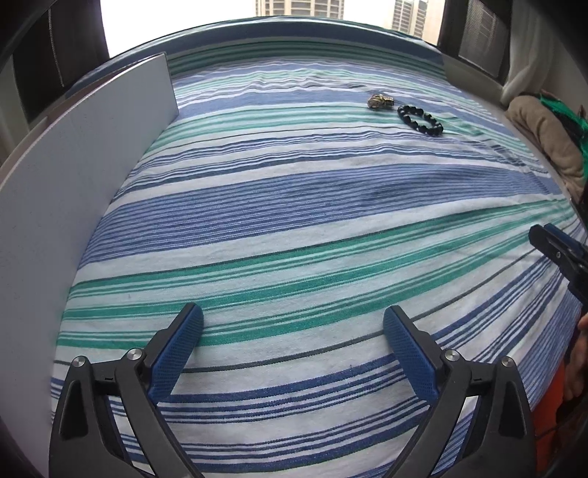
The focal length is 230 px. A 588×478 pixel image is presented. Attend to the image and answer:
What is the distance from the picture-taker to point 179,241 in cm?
13.0

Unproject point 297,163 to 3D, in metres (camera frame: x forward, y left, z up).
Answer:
(0.172, -0.005, 0.064)

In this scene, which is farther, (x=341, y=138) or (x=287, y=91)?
(x=287, y=91)

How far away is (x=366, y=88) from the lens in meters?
0.298

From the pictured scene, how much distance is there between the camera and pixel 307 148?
185 millimetres

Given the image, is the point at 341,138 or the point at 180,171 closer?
the point at 180,171

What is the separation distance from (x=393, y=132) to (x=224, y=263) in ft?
0.716

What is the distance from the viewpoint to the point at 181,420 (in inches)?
2.94

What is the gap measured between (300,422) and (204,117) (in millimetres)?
292

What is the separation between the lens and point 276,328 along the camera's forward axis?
0.343 feet

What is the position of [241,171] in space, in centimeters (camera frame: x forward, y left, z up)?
(16.7, 3.9, 5.6)

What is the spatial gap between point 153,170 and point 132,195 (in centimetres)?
3.3

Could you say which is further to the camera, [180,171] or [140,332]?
[180,171]

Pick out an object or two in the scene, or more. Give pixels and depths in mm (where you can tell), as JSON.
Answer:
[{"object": "white upright board", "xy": [74, 176]}, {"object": "folded beige blanket", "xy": [548, 136]}, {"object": "black beaded bracelet", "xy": [420, 118]}, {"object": "striped cloth", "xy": [294, 228], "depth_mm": 137}]

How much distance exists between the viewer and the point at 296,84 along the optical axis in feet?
0.951

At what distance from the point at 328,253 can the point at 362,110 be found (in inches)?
8.58

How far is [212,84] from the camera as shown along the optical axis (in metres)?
0.308

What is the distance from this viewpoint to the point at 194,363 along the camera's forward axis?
0.092m
